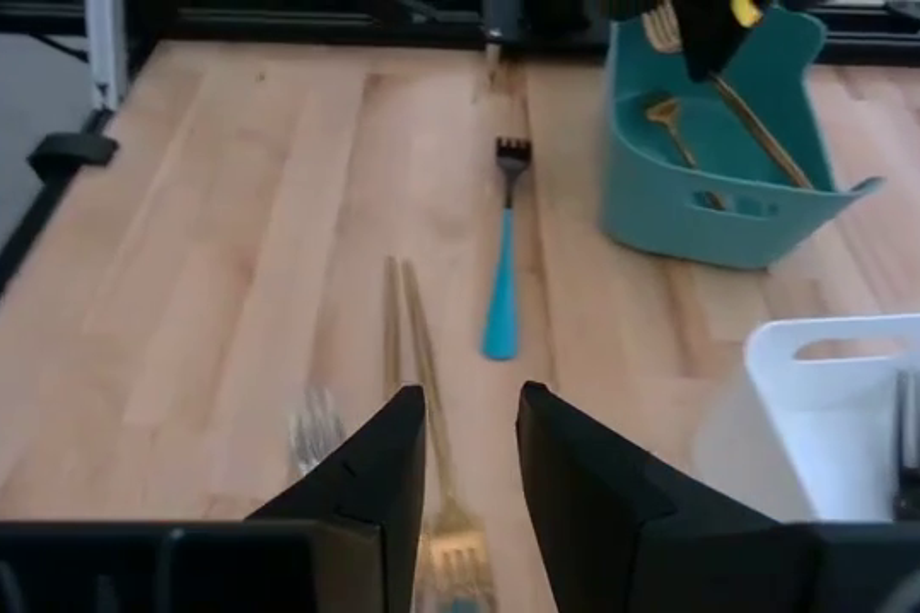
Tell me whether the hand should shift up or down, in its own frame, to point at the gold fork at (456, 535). down
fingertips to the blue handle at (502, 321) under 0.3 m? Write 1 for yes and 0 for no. 1
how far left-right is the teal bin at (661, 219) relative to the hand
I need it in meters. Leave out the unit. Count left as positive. -0.128
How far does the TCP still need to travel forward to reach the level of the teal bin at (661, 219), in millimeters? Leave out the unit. 228
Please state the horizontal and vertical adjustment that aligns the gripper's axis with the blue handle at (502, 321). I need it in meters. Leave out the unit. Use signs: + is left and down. [-0.034, 0.065]
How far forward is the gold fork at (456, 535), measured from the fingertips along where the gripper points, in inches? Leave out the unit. 4.2
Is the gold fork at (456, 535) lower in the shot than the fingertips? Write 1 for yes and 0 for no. 1
